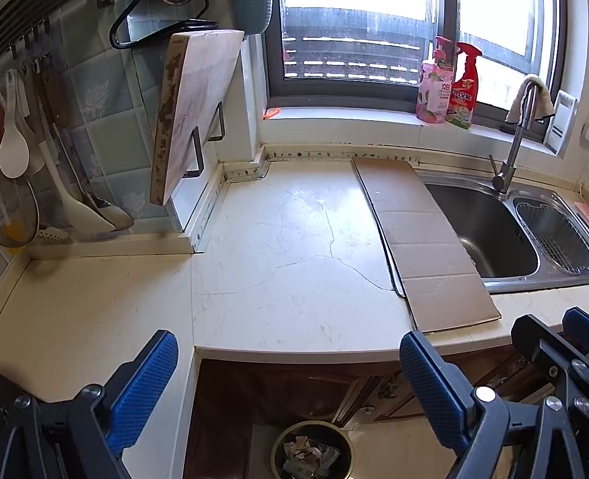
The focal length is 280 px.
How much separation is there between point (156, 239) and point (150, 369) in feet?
1.432

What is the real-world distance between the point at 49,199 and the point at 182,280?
0.948 ft

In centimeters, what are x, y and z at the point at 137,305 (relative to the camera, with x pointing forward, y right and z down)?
(40.8, -26.1, 10.7)

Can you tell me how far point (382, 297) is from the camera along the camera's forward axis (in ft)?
1.357

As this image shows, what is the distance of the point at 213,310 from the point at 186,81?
31.8 cm

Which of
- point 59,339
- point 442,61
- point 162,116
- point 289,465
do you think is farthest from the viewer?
point 289,465

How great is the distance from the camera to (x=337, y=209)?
0.582 metres

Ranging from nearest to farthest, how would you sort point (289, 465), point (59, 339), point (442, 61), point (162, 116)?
point (162, 116) → point (59, 339) → point (442, 61) → point (289, 465)

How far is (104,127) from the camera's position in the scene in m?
0.330

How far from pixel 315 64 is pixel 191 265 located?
0.694 m

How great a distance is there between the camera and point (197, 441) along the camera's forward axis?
14.60 inches

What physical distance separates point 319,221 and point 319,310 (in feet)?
0.682

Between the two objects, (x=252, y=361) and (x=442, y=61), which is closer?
(x=252, y=361)

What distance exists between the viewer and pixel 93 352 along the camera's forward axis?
338 mm

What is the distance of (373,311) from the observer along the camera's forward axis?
396 millimetres

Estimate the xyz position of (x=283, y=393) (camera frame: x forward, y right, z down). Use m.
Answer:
(0.529, -0.021, 0.323)

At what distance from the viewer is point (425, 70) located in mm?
625

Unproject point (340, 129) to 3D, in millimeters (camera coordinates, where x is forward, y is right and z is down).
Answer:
(715, 125, -299)

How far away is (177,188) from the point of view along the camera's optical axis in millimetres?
449

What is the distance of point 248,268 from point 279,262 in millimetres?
53

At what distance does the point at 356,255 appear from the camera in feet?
1.583

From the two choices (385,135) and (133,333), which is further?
(385,135)

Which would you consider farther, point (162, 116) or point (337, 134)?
point (337, 134)
